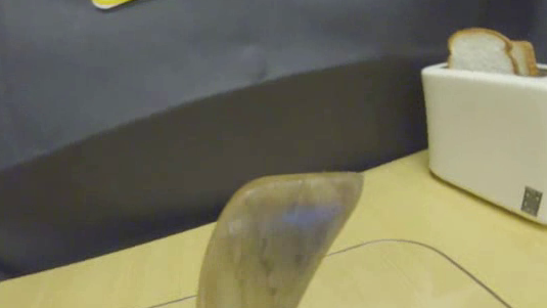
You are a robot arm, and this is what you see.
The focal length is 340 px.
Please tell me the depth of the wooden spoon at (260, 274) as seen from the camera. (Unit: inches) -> 2.8in
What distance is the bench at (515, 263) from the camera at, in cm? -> 23.4cm
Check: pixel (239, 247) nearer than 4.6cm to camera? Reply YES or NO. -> NO
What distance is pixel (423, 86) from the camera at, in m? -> 0.405m
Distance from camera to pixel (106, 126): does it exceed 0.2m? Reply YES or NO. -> YES
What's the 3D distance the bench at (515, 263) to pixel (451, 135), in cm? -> 19.7cm
